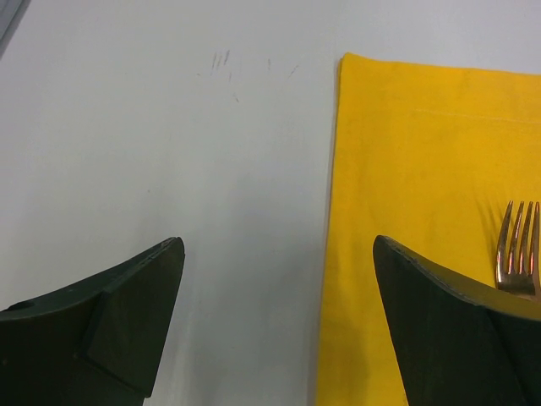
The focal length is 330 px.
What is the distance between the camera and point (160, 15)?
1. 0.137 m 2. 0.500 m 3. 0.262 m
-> 3.
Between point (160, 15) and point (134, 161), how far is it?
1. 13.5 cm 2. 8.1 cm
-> 1.
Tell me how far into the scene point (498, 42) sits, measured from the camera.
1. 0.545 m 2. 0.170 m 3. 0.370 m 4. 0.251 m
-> 4.
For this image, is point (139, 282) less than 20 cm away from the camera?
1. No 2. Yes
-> 2.
